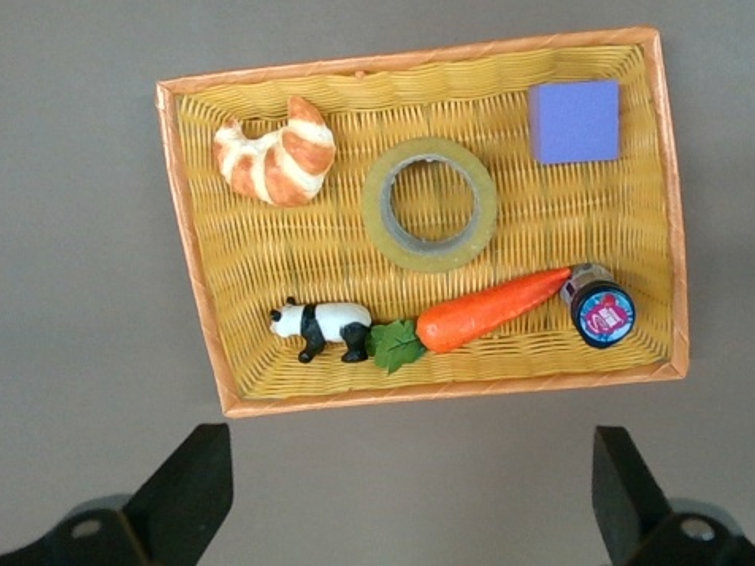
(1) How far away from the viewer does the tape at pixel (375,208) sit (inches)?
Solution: Approx. 19.6 in.
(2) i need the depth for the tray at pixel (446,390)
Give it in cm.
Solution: Approx. 50.7 cm.
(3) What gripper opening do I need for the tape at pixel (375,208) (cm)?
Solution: Approx. 10.9 cm.
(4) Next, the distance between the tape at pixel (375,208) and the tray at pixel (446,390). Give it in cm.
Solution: Approx. 16.1 cm.
